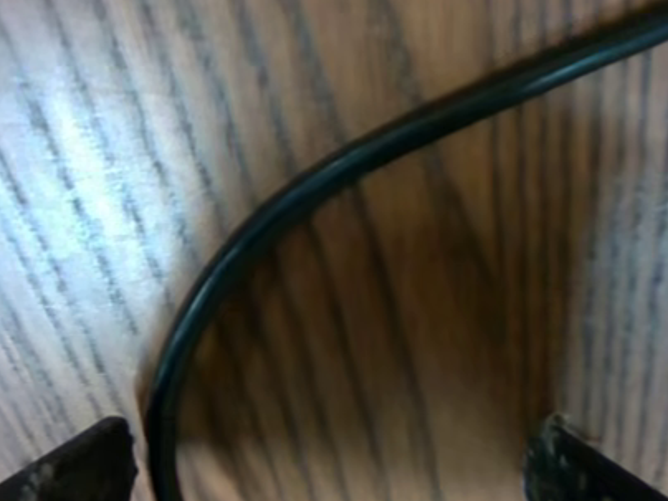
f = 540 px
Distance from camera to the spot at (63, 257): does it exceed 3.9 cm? yes
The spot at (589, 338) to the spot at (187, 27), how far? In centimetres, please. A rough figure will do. 7 cm
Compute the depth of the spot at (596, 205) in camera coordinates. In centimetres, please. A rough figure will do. 8 cm
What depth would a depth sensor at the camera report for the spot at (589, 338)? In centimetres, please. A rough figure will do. 8 cm
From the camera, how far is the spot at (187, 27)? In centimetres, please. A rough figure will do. 7 cm
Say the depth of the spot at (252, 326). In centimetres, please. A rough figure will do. 9 cm
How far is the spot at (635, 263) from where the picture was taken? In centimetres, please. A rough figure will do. 8 cm
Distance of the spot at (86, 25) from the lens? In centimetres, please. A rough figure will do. 7 cm
